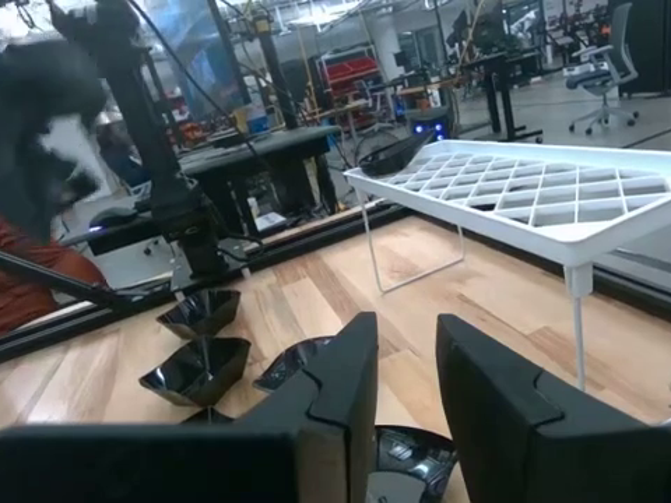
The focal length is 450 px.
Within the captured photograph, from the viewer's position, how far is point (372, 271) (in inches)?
24.03

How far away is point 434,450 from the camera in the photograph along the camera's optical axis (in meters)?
0.280

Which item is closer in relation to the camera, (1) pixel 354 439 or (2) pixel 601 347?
(1) pixel 354 439

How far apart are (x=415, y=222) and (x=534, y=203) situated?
0.454 m

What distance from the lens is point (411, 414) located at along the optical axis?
0.354m

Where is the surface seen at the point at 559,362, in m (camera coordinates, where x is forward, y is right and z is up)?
(0.362, 0.186, -0.092)

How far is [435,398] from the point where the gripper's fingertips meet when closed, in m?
0.279

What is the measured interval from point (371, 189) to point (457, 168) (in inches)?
3.43

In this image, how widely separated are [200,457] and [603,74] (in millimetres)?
5119

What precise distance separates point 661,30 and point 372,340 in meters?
5.392

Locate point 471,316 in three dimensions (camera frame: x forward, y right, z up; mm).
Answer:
(454, 139, -66)

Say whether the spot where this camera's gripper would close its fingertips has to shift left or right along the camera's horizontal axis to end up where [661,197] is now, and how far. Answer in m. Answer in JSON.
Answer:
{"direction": "right", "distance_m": 0.166}

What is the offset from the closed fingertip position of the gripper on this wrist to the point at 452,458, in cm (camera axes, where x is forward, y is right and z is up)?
(16.3, 5.4, -10.8)

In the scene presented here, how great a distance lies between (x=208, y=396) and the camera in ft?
1.386

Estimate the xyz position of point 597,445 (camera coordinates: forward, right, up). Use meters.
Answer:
(0.044, 0.026, -0.020)

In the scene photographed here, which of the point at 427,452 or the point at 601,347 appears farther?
the point at 601,347

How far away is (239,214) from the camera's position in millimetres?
1227

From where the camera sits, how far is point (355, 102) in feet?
13.213

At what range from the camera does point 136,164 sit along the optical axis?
0.645m

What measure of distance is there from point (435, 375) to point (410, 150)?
0.251 meters

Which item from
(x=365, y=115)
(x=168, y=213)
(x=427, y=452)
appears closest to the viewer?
(x=427, y=452)

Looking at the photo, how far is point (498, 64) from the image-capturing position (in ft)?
12.193

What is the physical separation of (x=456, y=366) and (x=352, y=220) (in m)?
0.711

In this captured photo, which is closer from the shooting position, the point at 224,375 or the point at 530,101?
the point at 224,375

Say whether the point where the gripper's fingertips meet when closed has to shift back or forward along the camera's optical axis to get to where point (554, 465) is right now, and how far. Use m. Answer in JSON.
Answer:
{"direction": "back", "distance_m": 0.056}

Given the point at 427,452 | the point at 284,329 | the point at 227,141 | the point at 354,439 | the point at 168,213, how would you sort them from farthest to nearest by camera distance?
the point at 227,141 > the point at 168,213 > the point at 284,329 > the point at 427,452 > the point at 354,439

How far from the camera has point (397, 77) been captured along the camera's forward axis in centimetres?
396.7
